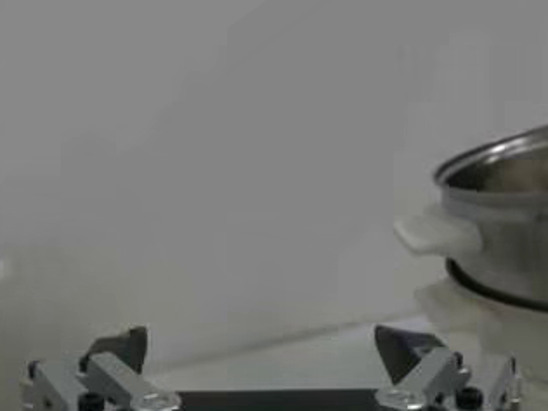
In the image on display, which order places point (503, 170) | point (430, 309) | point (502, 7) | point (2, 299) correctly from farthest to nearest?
1. point (2, 299)
2. point (502, 7)
3. point (503, 170)
4. point (430, 309)

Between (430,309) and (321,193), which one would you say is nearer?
(430,309)

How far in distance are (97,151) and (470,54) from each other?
1.565ft

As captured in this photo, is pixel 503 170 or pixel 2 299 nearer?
pixel 503 170

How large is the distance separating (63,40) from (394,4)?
41.0 centimetres

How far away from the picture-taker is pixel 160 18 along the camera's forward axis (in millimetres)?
698

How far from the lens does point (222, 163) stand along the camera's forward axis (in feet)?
2.390

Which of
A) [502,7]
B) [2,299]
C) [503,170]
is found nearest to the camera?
[503,170]

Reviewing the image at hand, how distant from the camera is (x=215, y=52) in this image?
70.5cm

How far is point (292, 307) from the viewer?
2.499 feet

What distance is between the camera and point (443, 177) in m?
0.456

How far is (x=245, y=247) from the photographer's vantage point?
747 mm

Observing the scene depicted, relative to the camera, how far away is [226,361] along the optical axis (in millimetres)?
745

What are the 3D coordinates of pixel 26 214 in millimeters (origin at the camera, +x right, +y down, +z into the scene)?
(-331, 12, 739)

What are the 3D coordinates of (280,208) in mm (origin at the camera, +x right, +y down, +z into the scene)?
(6, 5, 739)

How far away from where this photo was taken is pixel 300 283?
756 millimetres

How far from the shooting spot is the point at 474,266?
15.68 inches

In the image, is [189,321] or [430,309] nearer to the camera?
[430,309]

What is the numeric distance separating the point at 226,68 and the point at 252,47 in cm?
4.1

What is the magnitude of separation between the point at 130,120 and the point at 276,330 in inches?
13.18

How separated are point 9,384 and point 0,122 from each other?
0.368m

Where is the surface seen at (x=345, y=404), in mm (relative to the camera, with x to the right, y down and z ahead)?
(21, 61, 176)

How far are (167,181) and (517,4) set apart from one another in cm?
47.3
